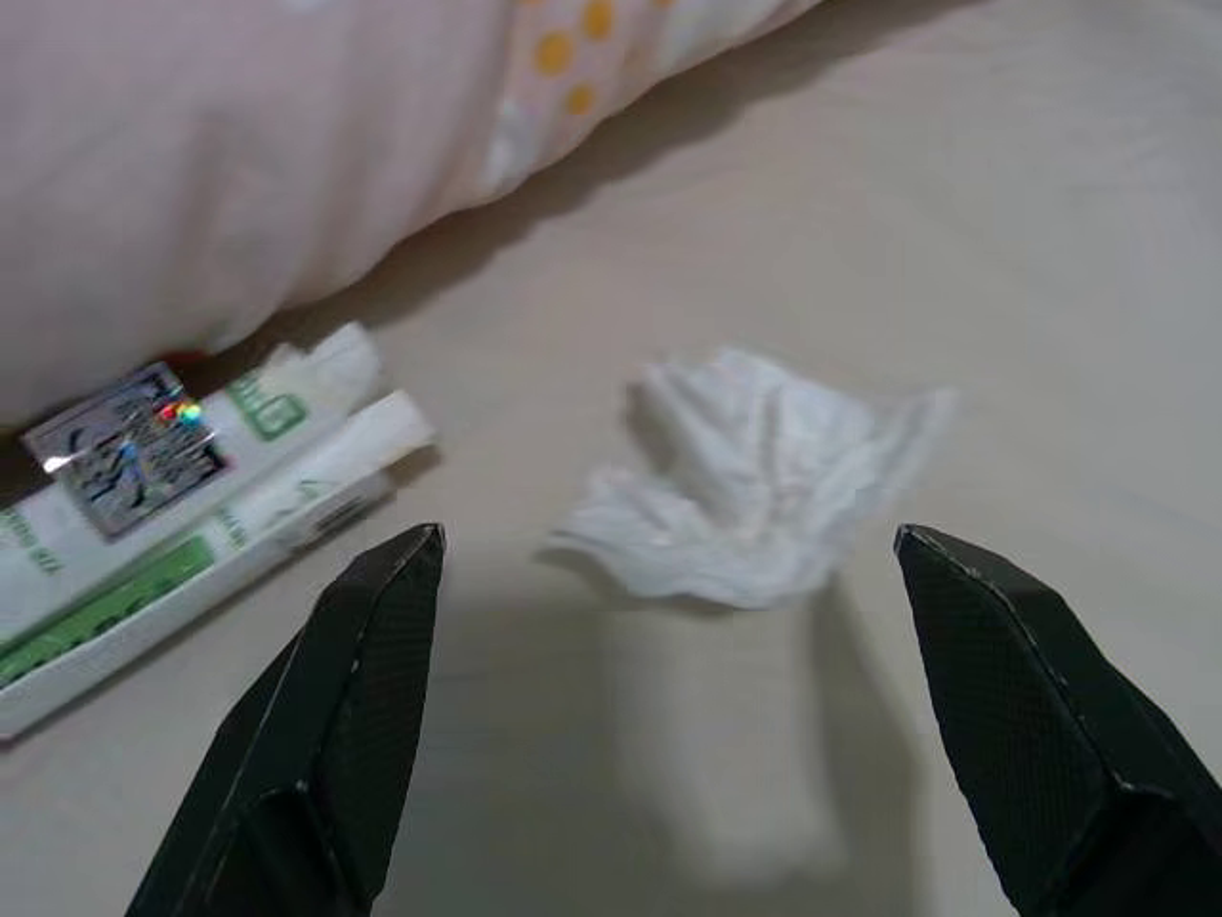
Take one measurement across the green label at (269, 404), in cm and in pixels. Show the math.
True span ≈ 1.3 cm
Endpoints: (249, 373), (287, 430)
Span in the image = √((287 - 249)² + (430 - 373)²) = 69 px
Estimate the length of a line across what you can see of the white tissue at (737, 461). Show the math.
True span ≈ 4.6 cm
Endpoints: (649, 411), (853, 527)
Span in the image = √((853 - 649)² + (527 - 411)²) = 235 px
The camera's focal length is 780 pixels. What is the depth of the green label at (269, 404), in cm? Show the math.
Depth = focal length · true span / span in the image = 780 · 1.3 / 69 = 14.7 cm
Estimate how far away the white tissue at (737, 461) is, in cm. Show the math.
Depth = focal length · true span / span in the image = 780 · 4.6 / 235 = 15.3 cm
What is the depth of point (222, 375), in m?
0.154
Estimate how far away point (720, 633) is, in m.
0.141
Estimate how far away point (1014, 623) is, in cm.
8.0
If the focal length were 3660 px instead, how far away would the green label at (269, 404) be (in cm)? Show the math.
Depth = focal length · true span / span in the image = 3660 · 1.3 / 69 = 69.0 cm
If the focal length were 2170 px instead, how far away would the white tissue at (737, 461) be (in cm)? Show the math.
Depth = focal length · true span / span in the image = 2170 · 4.6 / 235 = 42.5 cm
